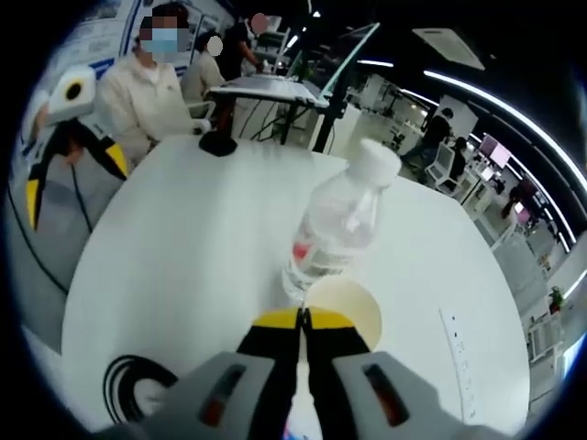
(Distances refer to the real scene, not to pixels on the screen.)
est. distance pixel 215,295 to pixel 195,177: 22.4 cm
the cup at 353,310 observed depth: 13.9 cm
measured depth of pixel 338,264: 15.1 cm
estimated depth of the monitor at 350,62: 30.1 cm
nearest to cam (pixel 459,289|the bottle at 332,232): the bottle at 332,232
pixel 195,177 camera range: 30.3 cm
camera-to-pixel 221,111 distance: 142.2 cm
